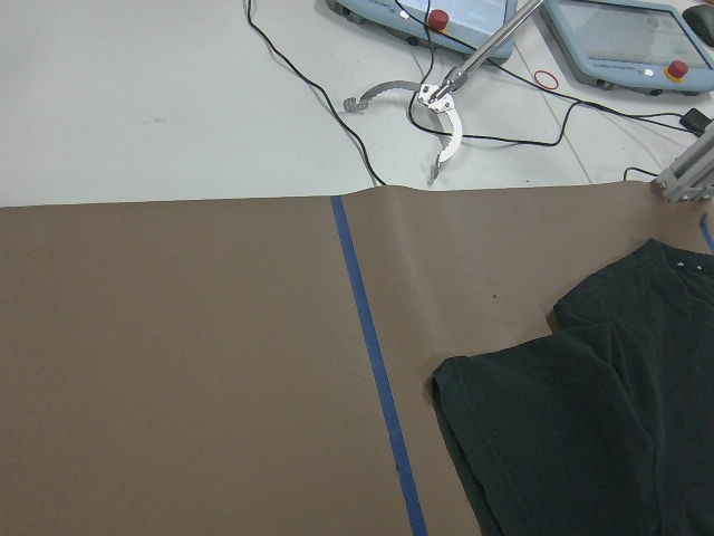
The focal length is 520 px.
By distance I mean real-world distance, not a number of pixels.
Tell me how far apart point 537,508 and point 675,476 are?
4.89 inches

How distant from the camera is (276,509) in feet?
1.07

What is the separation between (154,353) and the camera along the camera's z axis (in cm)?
35.9

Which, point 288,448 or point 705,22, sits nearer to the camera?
point 288,448

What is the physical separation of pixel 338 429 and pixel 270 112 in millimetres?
431

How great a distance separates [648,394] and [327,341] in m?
0.27

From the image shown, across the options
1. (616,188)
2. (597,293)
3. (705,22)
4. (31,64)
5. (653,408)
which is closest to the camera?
(653,408)

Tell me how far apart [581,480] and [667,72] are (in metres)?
0.75

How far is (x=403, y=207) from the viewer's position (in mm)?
471

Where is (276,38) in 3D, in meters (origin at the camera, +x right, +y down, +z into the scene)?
(-0.113, -0.324, 0.723)

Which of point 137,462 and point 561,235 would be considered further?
point 561,235

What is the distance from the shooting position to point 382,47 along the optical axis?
2.515 ft

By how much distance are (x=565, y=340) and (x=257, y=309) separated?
9.77 inches

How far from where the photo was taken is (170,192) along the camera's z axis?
55.3 cm

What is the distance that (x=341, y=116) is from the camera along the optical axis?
67.2cm

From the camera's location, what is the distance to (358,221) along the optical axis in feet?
1.49

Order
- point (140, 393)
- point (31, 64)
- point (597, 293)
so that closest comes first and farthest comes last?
point (140, 393) → point (597, 293) → point (31, 64)

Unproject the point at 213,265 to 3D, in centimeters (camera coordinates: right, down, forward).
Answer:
(-11.2, -0.5, 40.3)

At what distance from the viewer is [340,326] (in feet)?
1.32

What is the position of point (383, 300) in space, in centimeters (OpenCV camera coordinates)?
(2.1, 2.4, 42.1)

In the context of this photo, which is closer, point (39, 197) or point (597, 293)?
point (597, 293)

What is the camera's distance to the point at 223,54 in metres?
0.68

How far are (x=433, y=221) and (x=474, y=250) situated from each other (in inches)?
1.80
